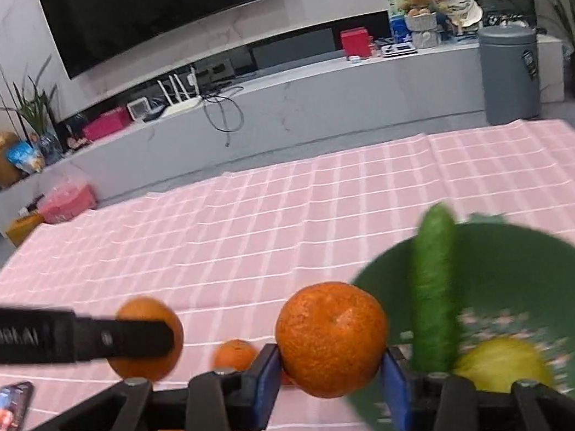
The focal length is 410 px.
Input: Taking the smaller mandarin as the reference point, is the yellow fruit located at <502, 363> to the right or to the left in the picture?
A: right
B: left
Output: A: right
Input: Taking the dimpled orange located at <331, 338> as the reference point, is the cucumber to the right or to the left in the picture?
A: left
B: right
Output: B: right
Input: Toward the pink checked cloth located at <283, 229>: must the yellow fruit located at <502, 363> shift left or right in the frame?
A: left
B: right
Output: A: left
Input: Can you confirm whether the dimpled orange located at <331, 338> is narrower than 1.8 centimetres?
A: Yes
B: No
Output: B: No
